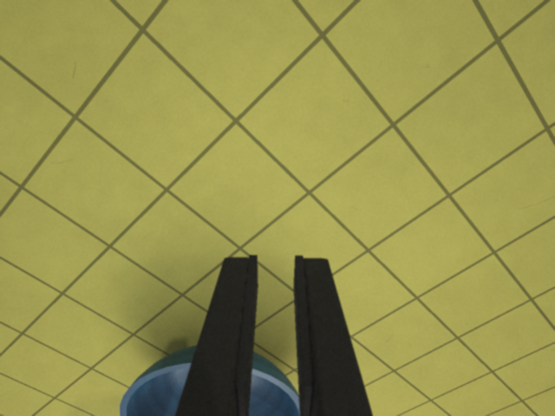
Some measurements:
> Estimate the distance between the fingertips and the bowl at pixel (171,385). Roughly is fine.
5in
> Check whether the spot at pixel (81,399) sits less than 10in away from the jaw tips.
yes
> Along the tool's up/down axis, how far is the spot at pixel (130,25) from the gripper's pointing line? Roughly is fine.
up by 2in
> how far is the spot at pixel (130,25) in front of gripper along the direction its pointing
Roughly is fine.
2in
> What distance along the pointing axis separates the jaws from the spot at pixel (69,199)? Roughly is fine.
2in
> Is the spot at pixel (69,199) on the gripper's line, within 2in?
no
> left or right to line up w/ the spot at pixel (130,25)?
left
